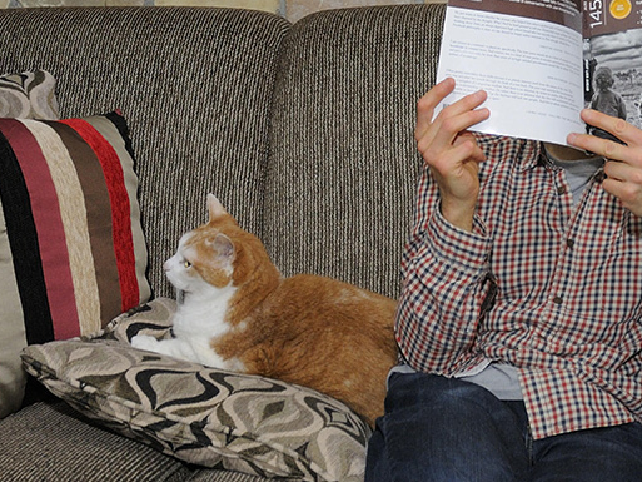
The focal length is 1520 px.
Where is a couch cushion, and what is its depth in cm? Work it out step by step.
Location: (347, 143)
Edges: (324, 273), (372, 8)
Size in pixels = √((372 - 324)² + (273 - 8)²) = 269 px
Actual size ≈ 38.3 cm
Depth = focal length · actual size / size in pixels = 1520 · 38.3 / 269 = 216.4 cm
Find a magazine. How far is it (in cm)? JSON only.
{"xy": [606, 43], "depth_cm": 168.6}
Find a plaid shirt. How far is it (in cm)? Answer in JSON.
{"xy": [587, 278], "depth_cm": 184.6}
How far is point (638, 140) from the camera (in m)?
1.692
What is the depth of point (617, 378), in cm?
183.9
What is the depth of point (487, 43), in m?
1.688
